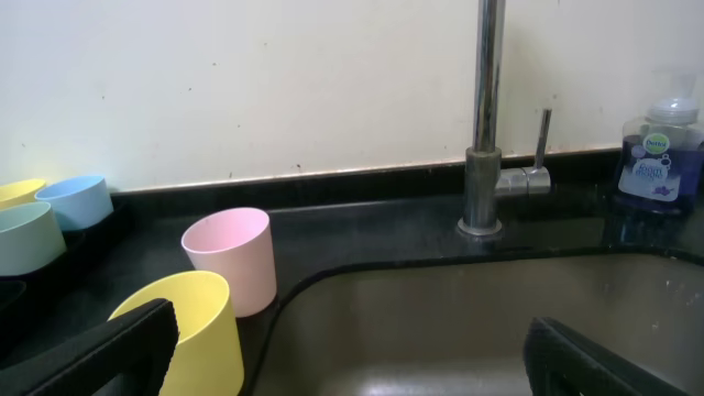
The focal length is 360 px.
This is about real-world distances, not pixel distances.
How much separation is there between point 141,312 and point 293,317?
11.41 inches

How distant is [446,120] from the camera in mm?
469

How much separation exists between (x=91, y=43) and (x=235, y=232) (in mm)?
324

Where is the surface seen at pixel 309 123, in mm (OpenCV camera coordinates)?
(-55, -103, 477)

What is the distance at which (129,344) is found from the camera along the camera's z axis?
0.249 ft

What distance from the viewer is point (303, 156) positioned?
497 mm

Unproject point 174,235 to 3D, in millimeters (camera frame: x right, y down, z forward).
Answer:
(-241, 47, 491)

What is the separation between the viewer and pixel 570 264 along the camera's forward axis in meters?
0.379

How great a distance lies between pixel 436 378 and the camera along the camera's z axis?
1.460ft

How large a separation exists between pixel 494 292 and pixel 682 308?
179 mm

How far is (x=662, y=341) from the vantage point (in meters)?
0.381

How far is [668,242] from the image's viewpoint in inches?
14.36

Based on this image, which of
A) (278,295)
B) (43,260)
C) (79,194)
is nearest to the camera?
(278,295)

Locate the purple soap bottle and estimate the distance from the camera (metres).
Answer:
(663, 154), 0.383 metres

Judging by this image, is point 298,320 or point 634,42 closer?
point 298,320

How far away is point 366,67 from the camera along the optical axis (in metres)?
0.446

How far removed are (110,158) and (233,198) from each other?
0.606 feet

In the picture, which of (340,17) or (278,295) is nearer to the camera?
(278,295)
